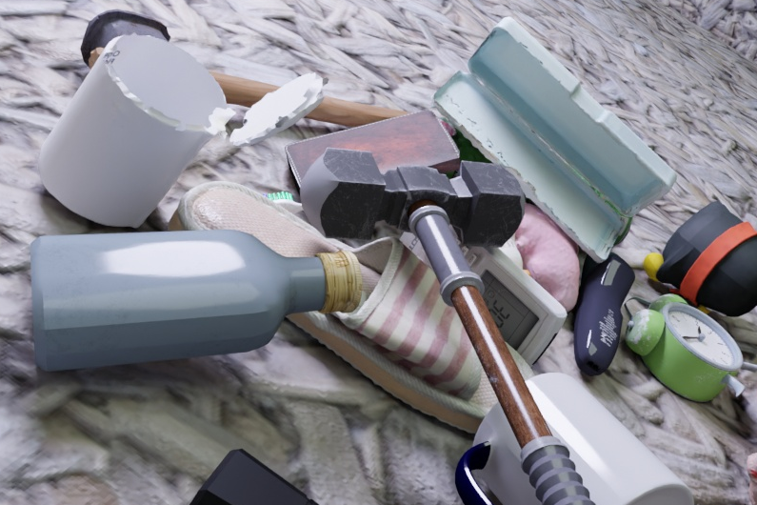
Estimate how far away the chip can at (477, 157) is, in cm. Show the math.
Opposite edges: (444, 129), (627, 230)
Actual size across the line of sight ≈ 19.1 cm
Size in the image = sqrt((627 - 444)^2 + (230 - 129)^2) = 209 px
Focal length ≈ 870 px
Depth = focal length * actual size / size in the image = 870 * 19.1 / 209 = 79.5 cm
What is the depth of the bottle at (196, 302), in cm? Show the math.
Opposite edges: (33, 304), (361, 289)
Actual size across the line of sight ≈ 17.1 cm
Size in the image = sqrt((361 - 33)^2 + (304 - 289)^2) = 328 px
Depth = focal length * actual size / size in the image = 870 * 17.1 / 328 = 45.4 cm
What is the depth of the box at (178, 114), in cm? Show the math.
Opposite edges: (90, 220), (313, 74)
Actual size across the line of sight ≈ 15.6 cm
Size in the image = sqrt((313 - 90)^2 + (220 - 74)^2) = 267 px
Depth = focal length * actual size / size in the image = 870 * 15.6 / 267 = 50.8 cm
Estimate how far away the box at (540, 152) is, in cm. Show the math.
Opposite edges: (469, 59), (633, 216)
Actual size across the line of sight ≈ 18.8 cm
Size in the image = sqrt((633 - 469)^2 + (216 - 59)^2) = 227 px
Depth = focal length * actual size / size in the image = 870 * 18.8 / 227 = 72.1 cm
